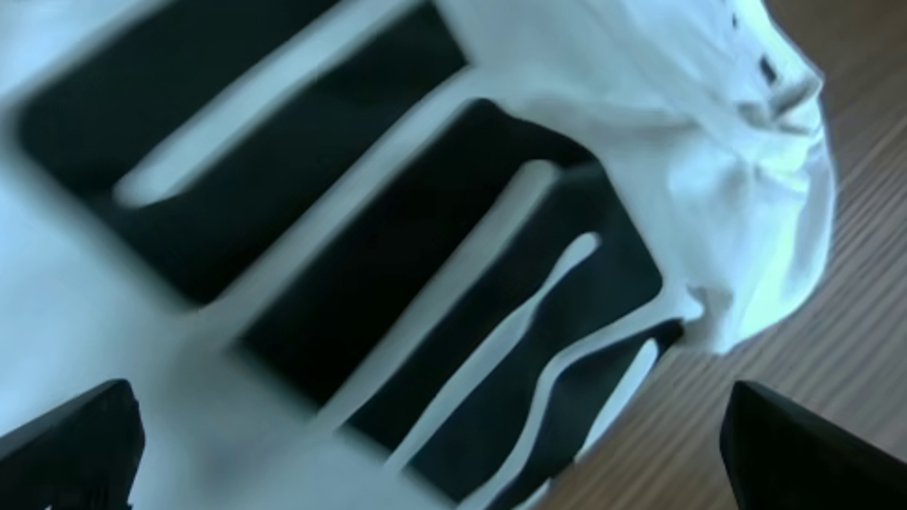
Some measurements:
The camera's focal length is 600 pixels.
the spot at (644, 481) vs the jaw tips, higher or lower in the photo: lower
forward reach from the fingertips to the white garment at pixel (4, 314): 5 centimeters
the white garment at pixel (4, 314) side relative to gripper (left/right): left
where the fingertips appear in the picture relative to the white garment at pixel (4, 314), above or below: below
